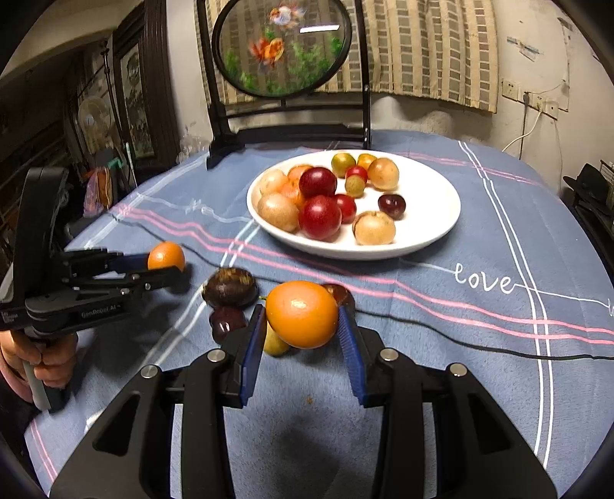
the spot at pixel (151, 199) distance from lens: 37.3 centimetres
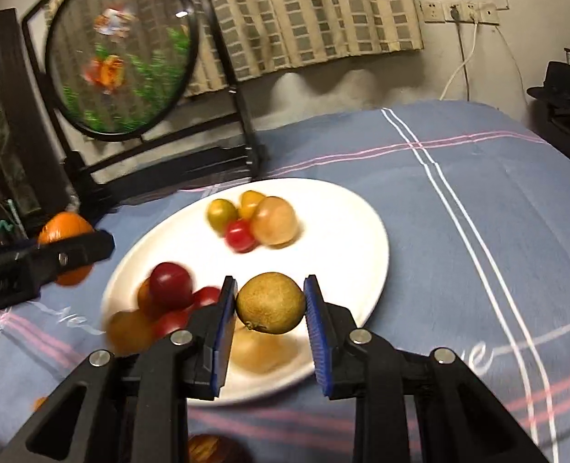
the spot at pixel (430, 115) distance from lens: 40.0 centimetres
